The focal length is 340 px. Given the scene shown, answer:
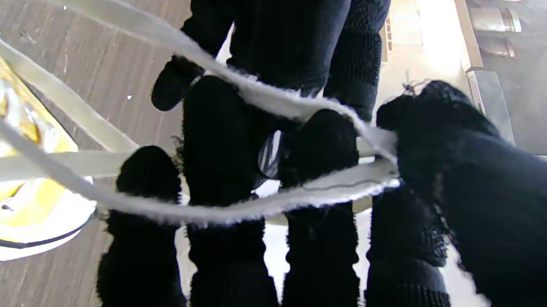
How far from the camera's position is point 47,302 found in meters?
0.27

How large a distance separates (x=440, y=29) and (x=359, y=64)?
708mm

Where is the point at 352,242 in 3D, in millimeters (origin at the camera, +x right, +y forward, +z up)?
(23, 97, -26)

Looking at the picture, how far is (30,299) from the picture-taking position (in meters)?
0.25

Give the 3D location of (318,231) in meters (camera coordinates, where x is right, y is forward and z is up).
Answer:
(0.013, 0.097, -0.023)

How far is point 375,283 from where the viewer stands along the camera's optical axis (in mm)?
100

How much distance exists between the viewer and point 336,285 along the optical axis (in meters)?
0.09

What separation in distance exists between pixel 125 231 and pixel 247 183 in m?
0.04

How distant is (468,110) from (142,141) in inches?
16.51

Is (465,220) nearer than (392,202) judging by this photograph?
Yes

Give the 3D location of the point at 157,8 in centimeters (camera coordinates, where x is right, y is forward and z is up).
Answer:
(-16.1, 47.0, 20.2)

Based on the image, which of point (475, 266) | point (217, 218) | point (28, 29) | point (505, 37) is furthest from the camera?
point (505, 37)

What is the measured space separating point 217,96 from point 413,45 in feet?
2.35

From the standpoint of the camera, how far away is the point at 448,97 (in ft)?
0.26

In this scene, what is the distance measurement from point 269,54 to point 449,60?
2.330 ft

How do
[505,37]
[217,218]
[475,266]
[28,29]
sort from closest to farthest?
[475,266] → [217,218] → [28,29] → [505,37]

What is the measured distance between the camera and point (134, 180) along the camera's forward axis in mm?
94

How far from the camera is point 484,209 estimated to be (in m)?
0.06

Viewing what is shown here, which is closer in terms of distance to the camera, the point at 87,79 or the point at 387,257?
the point at 387,257

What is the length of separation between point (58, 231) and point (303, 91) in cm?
16.5

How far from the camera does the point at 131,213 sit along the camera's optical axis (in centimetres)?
9.2

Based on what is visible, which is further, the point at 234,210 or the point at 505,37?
the point at 505,37

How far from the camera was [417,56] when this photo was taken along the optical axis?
2.267 feet
